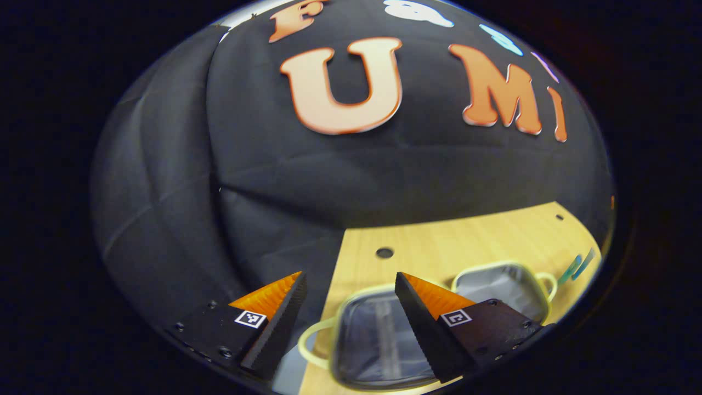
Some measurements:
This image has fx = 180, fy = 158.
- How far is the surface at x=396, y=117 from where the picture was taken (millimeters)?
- About 391 mm
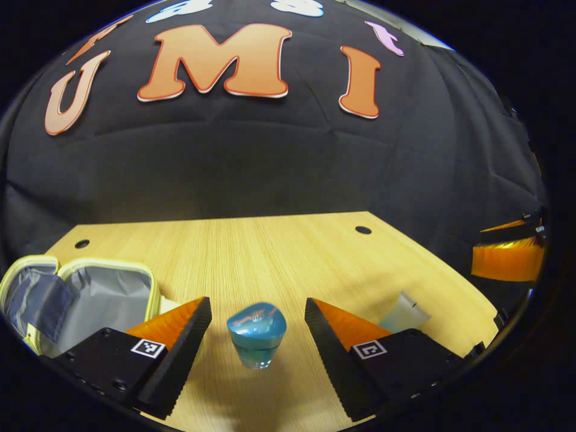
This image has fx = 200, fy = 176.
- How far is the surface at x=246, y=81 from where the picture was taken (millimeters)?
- About 383 mm
